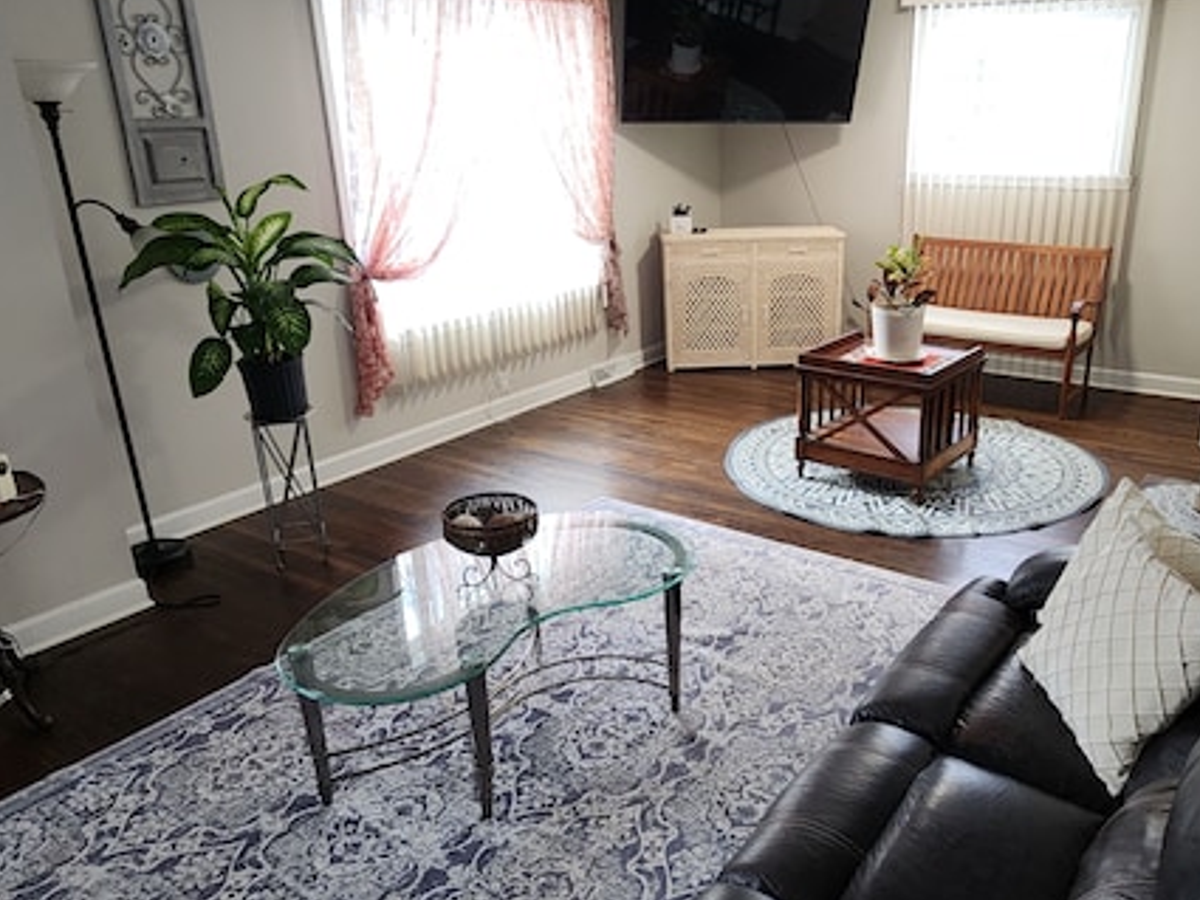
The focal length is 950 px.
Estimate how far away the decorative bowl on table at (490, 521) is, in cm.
248.0
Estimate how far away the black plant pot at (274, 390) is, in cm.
358.8
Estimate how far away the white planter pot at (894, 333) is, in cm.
412.5
